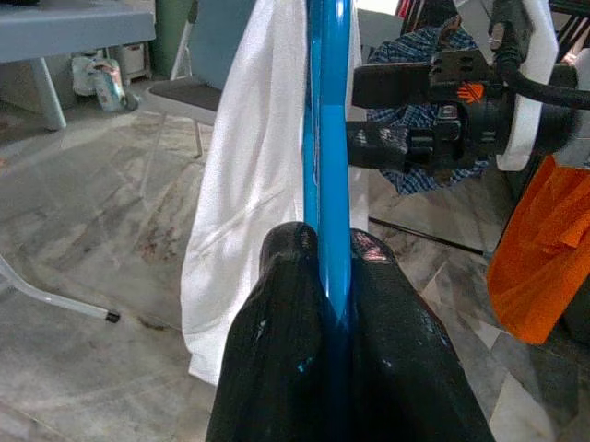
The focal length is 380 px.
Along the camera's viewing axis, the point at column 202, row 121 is 44.4 inches out.
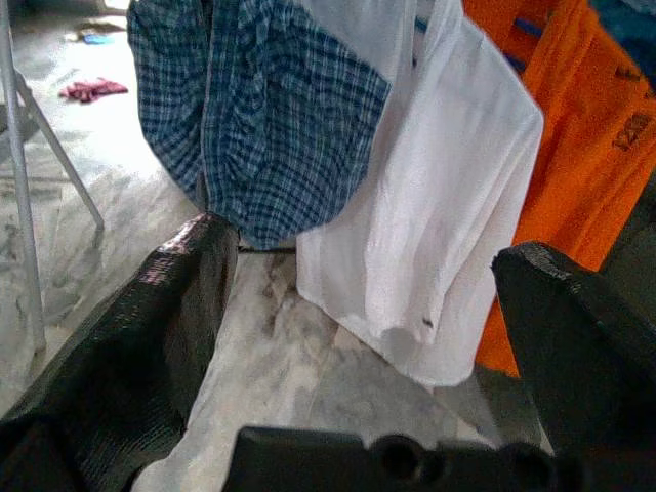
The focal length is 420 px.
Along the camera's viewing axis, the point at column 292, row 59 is 17.1 inches out.
